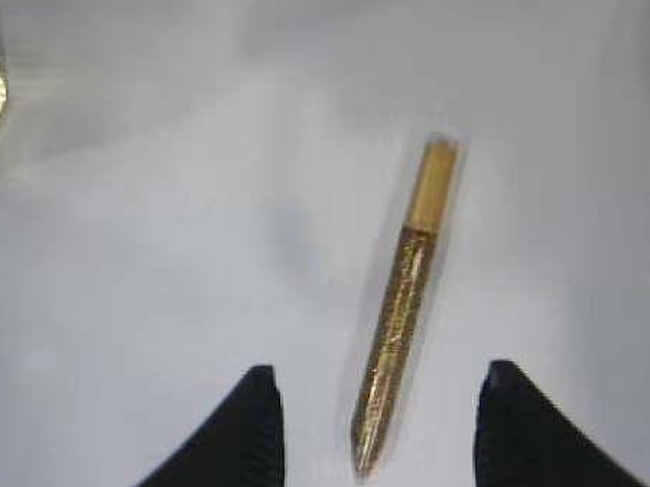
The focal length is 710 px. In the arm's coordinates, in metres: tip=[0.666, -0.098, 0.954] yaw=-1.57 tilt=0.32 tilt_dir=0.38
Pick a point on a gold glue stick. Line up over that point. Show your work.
Gold glue stick: pixel (403, 307)
Going straight down, the gripper lands at: (413, 253)
Error right in the picture ≈ -0.004 m
Error up in the picture ≈ -0.020 m
Picture right, in the arm's axes = (cos(yaw), sin(yaw)) = (cos(-1.57), sin(-1.57)) = (0.001, -1.000)
Picture up, in the arm's axes = (-sin(yaw), cos(yaw)) = (1.000, 0.001)
Move = error right × picture right + error up × picture up = -0.004 × (0.001, -1.000) + (-0.020) × (1.000, 0.001) = (-0.020, 0.004) m
Target = tip + move = (0.666, -0.098) + (-0.020, 0.004) = (0.646, -0.094) m
Distance to move = √((-0.020)² + 0.004²) = 0.02040 m
Lined up before the move (within 0.02 m)? 0.02040 ≥ 0.02, so no
